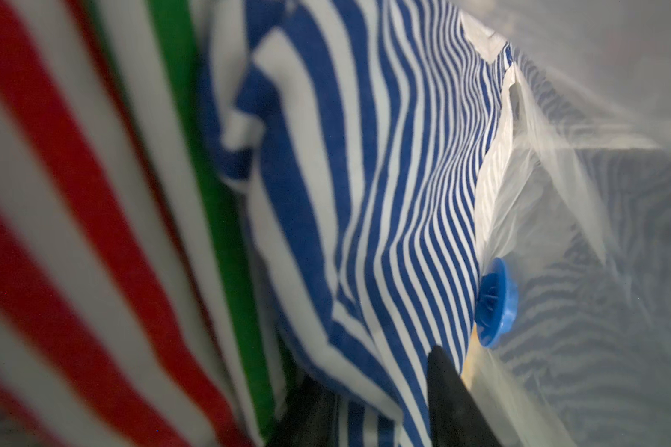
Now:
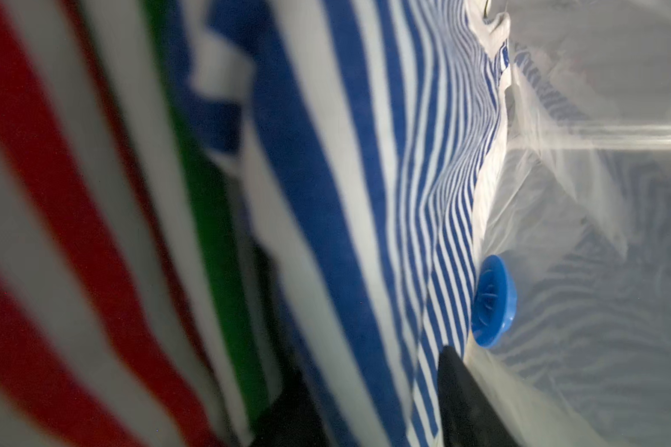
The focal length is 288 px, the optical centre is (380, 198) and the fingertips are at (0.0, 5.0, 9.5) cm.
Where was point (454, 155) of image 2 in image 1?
[437, 164]
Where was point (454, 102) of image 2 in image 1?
[434, 122]
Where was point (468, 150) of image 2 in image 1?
[457, 155]
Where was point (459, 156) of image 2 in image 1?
[444, 163]
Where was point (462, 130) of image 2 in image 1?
[443, 142]
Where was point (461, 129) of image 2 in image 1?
[441, 142]
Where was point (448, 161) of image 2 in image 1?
[429, 170]
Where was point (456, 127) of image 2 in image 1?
[436, 141]
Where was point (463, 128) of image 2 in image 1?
[444, 140]
